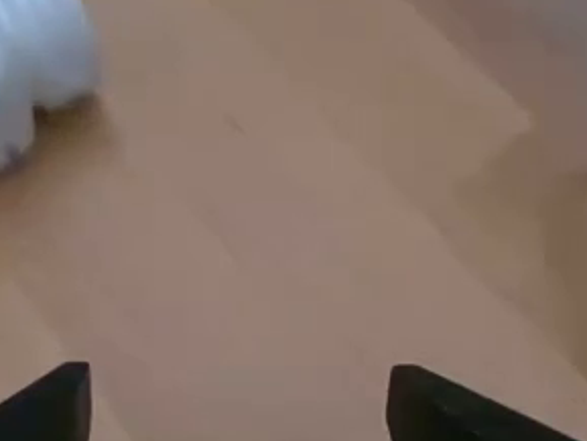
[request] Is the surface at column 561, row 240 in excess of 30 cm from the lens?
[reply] No.
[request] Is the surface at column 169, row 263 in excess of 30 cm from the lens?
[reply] No.
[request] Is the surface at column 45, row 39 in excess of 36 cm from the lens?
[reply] No.
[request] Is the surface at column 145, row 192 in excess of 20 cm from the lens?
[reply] No.
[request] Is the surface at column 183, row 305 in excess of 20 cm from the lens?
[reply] No.
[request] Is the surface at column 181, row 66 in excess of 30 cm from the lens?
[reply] No.
